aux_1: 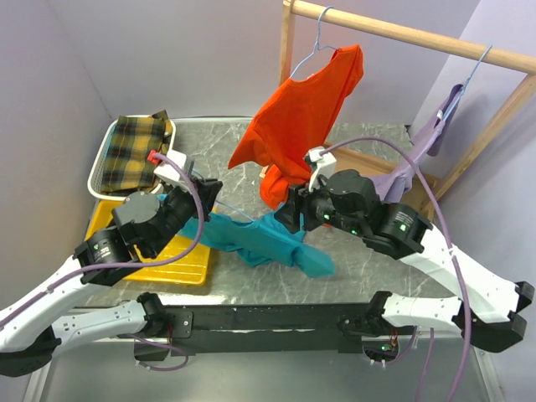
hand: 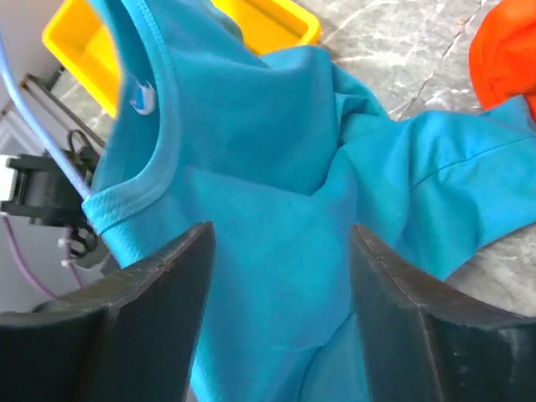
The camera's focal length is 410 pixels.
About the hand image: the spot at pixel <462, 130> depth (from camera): 373 millimetres
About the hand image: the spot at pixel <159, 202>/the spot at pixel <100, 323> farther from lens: the spot at pixel <159, 202>
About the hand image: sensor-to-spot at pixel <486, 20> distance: 380 millimetres
